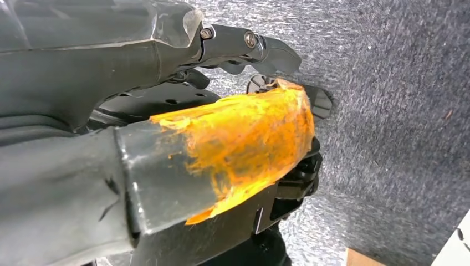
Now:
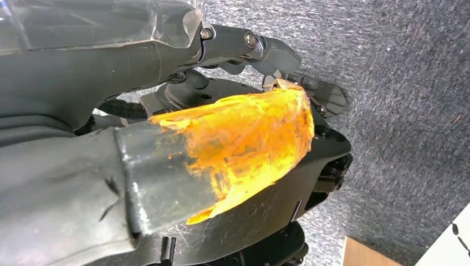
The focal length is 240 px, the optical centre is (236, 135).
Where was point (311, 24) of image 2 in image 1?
[290, 28]
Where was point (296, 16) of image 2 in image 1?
[274, 22]
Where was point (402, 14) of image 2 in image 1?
[379, 10]
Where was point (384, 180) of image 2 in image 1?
[381, 184]
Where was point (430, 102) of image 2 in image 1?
[418, 98]
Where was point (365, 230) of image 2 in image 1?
[366, 240]
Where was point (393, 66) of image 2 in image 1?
[376, 64]
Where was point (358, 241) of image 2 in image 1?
[360, 252]
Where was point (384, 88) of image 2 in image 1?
[369, 87]
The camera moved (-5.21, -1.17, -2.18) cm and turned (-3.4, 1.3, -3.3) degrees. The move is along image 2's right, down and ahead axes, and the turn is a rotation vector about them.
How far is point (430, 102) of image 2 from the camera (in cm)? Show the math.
In image 1: (418, 98)
Lens distortion: small
With the camera's turn undone = (418, 98) rotated by (3.4, -1.3, 3.3) degrees = (413, 94)
Shift in x = 413 - 430 = -17 px
Pixels from centre = 413 - 236 = 177 px
Depth = (focal length * move right - pixels from centre * move ahead) / shift = (240 * (-5.21) - 177 * (-2.18)) / (-17) = (-1250.4 - (-385.86)) / (-17) = -864.54 / (-17) = 50.9 cm
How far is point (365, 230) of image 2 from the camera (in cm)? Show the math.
In image 1: (366, 240)
Lens distortion: small
With the camera's turn undone = (366, 240) rotated by (3.4, -1.3, 3.3) degrees = (350, 229)
Shift in x = 350 - 365 = -15 px
Pixels from centre = 350 - 236 = 114 px
Depth = (focal length * move right - pixels from centre * move ahead) / shift = (240 * (-5.21) - 114 * (-2.18)) / (-15) = (-1250.4 - (-248.52)) / (-15) = -1001.88 / (-15) = 66.8 cm
